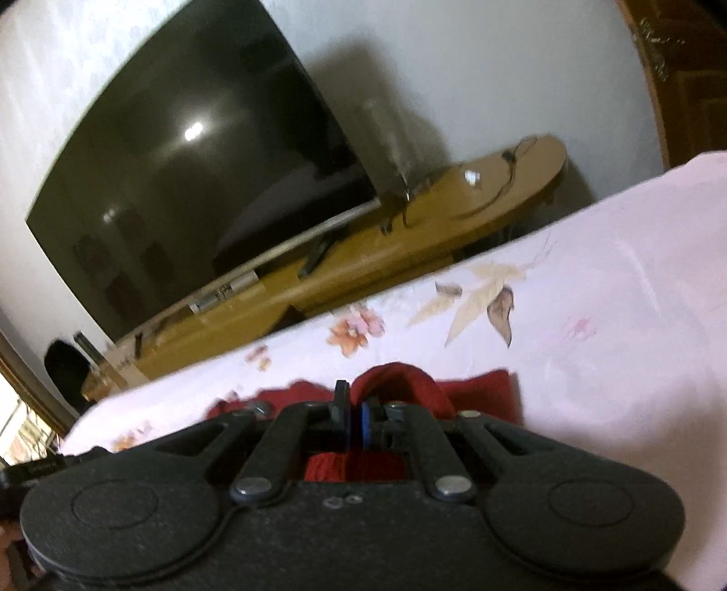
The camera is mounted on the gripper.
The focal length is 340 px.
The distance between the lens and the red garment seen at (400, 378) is 15.2 centimetres.
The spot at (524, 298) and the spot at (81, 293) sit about 143.5 centimetres from each other.
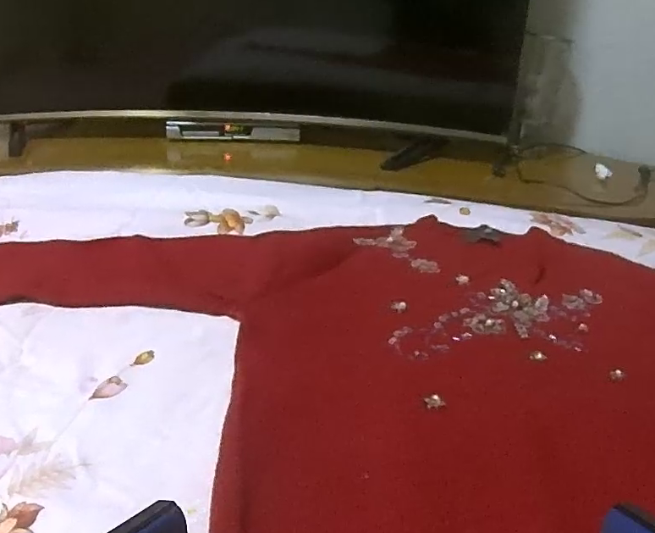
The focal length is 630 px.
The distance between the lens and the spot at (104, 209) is 71.1 centimetres.
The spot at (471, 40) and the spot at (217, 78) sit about 48.7 centimetres from each other.
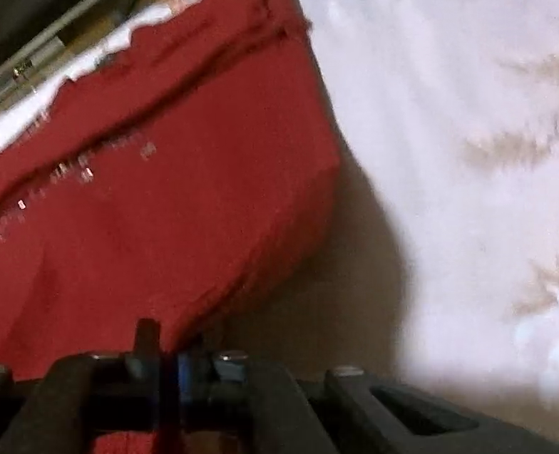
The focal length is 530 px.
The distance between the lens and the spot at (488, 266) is 19.7 centimetres.
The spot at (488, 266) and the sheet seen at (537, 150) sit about 6.1 centimetres from each other.
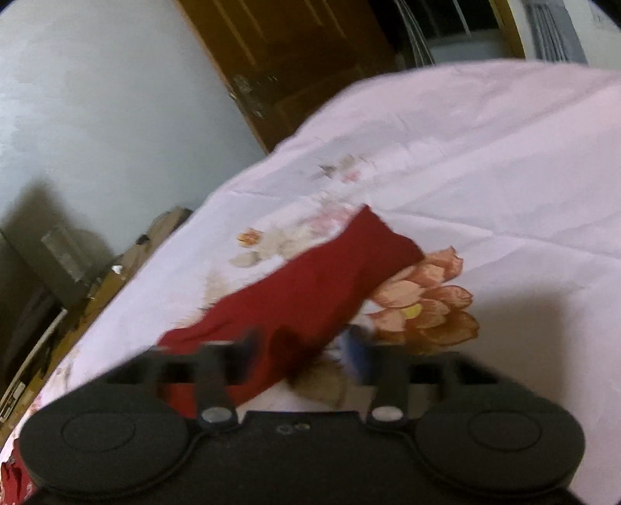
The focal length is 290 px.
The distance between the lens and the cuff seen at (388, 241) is 19.2 centimetres.
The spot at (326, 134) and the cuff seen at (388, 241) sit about 35.3 centimetres from each other.
